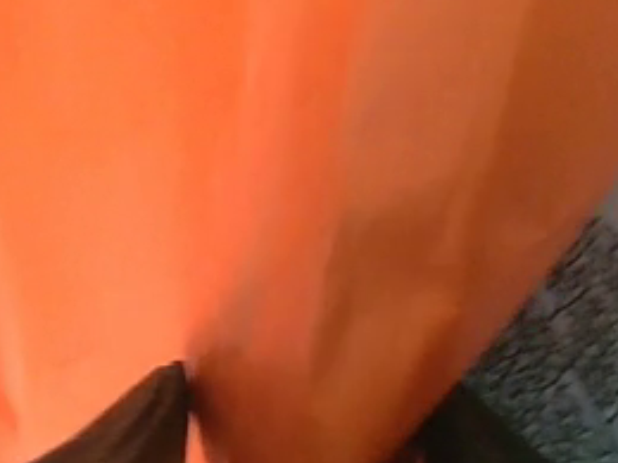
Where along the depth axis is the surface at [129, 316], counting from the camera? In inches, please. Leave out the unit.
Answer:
7.2
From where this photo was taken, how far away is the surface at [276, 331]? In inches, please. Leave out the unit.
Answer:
5.5
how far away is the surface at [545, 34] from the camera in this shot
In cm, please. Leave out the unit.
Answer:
11.0
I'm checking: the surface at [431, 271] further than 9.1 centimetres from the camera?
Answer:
yep
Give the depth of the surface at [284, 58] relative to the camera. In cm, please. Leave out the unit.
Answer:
13.3
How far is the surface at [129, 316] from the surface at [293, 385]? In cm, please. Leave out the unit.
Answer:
5.8
